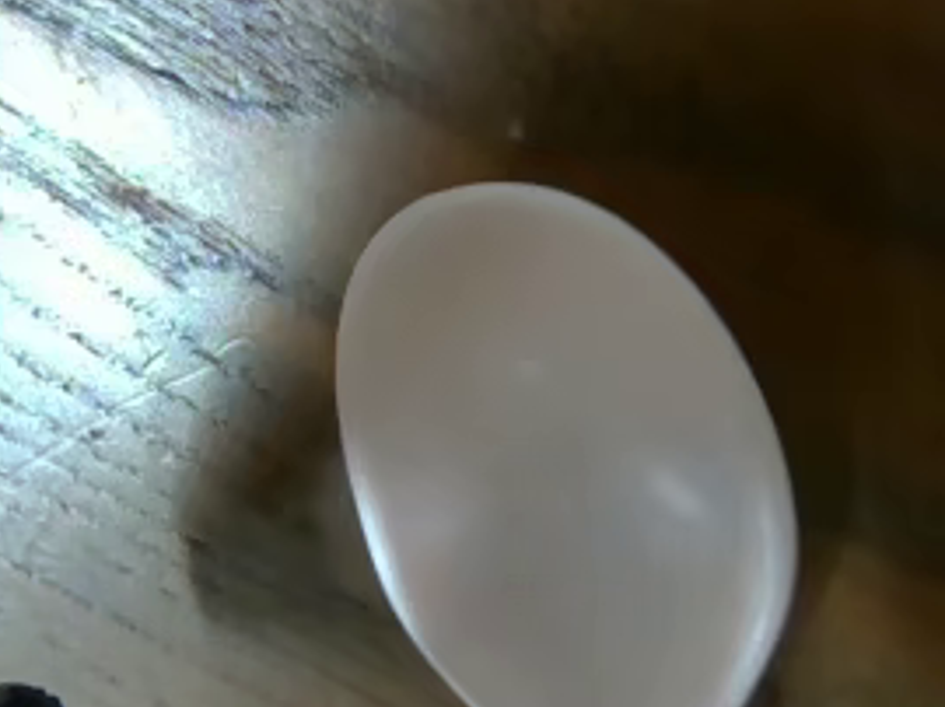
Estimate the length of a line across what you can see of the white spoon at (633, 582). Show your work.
True size ≈ 3.1 cm
Opposite edges: (424, 653), (792, 530)
Apparent size = √((792 − 424)² + (653 − 530)²) = 388 px
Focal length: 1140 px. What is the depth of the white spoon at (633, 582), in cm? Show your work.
Depth = focal length × true size / apparent size = 1140 × 3.1 / 388 = 9.1 cm
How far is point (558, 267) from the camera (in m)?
0.080
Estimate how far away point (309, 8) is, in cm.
8.0
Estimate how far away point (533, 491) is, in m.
0.086
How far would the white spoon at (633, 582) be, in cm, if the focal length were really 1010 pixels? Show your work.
Depth = focal length × true size / apparent size = 1010 × 3.1 / 388 = 8.1 cm
